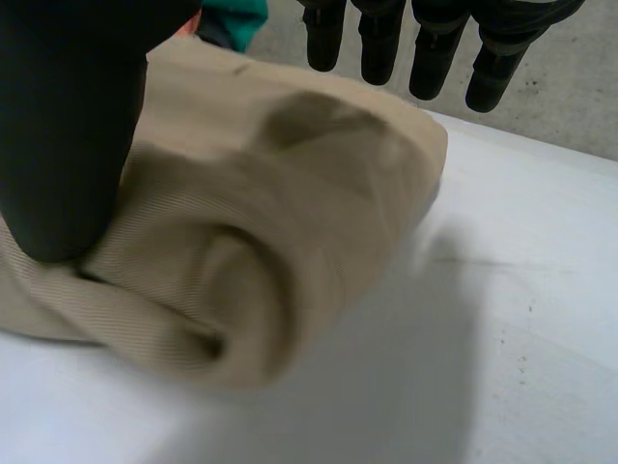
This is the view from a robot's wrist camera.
distance camera point (542, 360)
Use meters. Answer in JSON. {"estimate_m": 0.137}
At what distance from the camera does point (506, 225) appear? Use meters. Answer in JSON. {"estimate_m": 0.231}
From the camera's point of view, is point (532, 81) or point (441, 216) farther away? Answer in JSON. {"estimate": "point (532, 81)"}
